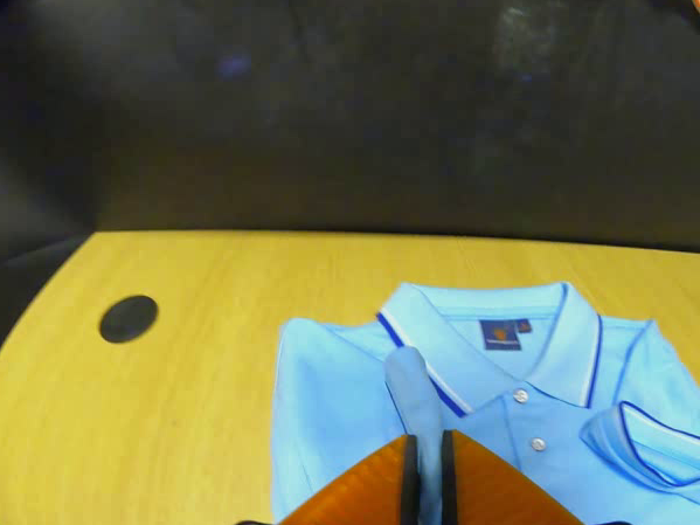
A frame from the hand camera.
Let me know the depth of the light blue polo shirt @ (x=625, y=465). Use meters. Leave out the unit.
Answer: 0.128
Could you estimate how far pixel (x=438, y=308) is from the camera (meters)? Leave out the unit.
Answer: 0.262
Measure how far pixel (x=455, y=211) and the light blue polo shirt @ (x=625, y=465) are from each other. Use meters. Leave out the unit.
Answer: 0.263
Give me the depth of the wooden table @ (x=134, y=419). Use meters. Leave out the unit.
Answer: 0.183
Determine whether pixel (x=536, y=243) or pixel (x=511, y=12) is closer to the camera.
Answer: pixel (x=511, y=12)
